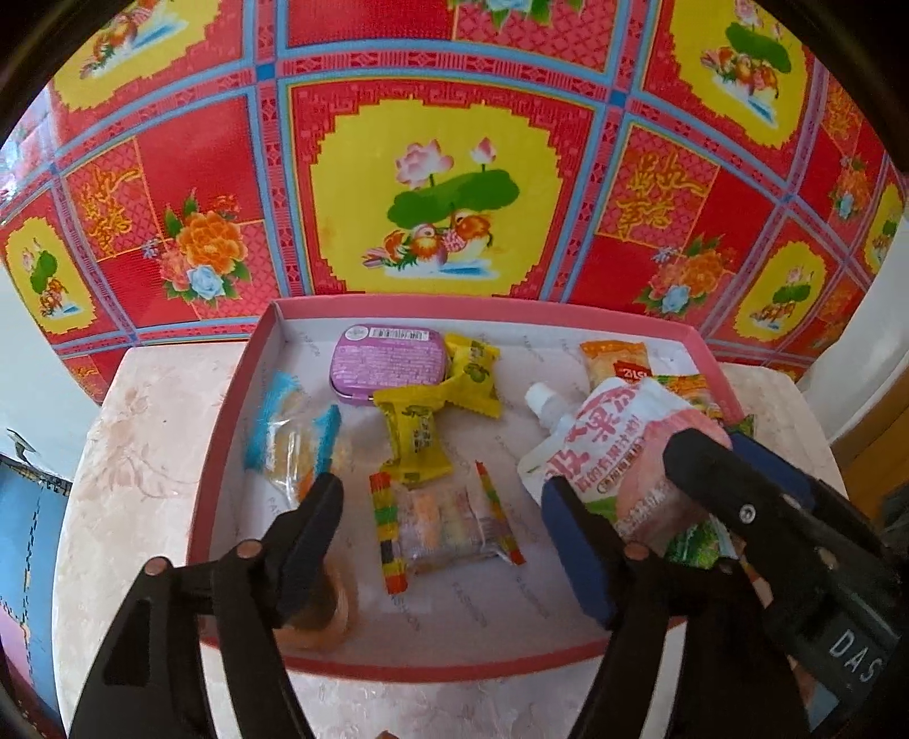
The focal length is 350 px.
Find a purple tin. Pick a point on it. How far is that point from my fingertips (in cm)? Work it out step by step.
Where the fingertips would meet: at (440, 478), depth ≈ 13.1 cm
Purple tin: at (374, 357), depth ≈ 17.1 cm
Ahead = object depth − fingertip depth = 17.1 − 13.1 = 4.0 cm
Right of the fingertips ≈ -3.3 cm
Down from the fingertips ≈ -5.0 cm
Straight-line distance = √(ahead² + right² + down²) = √(4.0² + (-3.3)² + (-5.0)²) = 7.2 cm
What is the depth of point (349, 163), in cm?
12.3
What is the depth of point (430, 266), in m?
0.17
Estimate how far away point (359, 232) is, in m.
0.15
